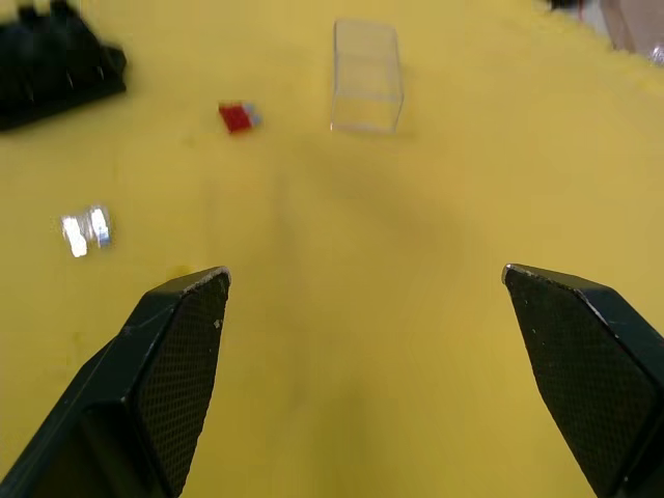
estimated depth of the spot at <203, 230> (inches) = 7.1
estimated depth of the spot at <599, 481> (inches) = 2.7
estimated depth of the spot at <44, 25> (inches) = 7.7
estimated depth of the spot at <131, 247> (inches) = 6.8
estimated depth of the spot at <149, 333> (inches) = 2.6
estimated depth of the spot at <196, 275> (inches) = 3.7
